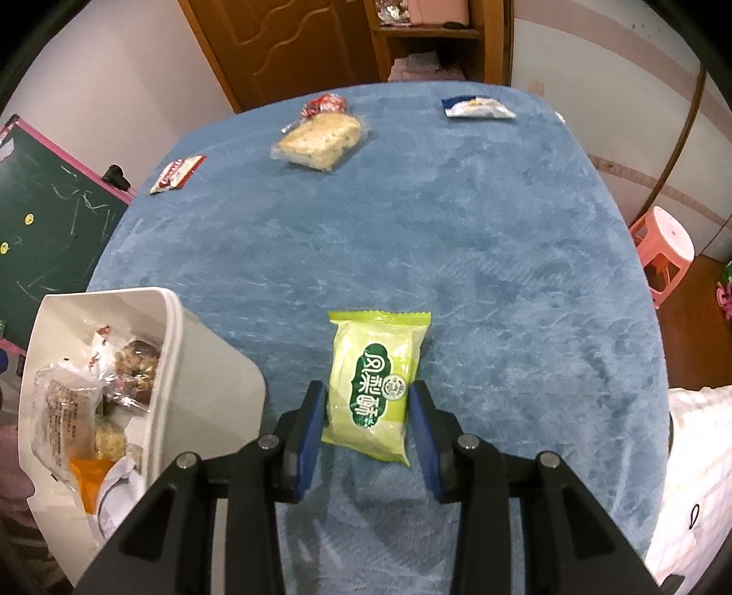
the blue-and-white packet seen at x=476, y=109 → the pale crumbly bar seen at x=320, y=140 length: 16.7 cm
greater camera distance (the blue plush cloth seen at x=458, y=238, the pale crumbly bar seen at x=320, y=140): The pale crumbly bar
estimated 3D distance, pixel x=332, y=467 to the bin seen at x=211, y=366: 8.0 cm
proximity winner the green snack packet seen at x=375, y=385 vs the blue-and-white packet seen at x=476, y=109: The green snack packet
